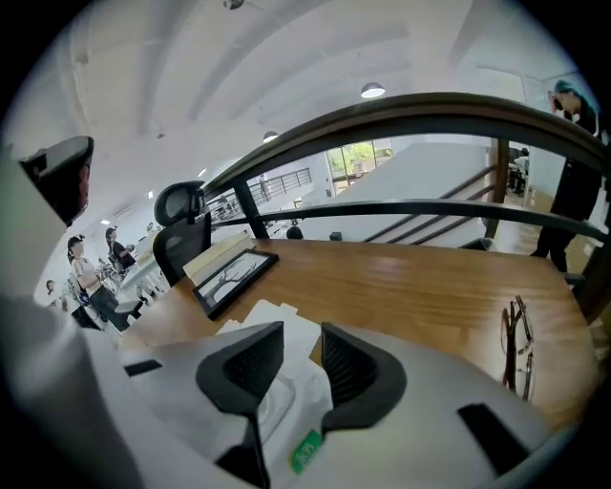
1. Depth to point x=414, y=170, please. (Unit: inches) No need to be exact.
46in
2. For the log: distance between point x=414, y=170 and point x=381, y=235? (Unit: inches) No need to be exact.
34in
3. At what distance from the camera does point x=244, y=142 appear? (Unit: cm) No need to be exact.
421cm
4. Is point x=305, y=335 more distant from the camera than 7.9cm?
yes
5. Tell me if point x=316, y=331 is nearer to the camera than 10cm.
no
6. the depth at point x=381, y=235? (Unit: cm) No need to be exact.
176cm
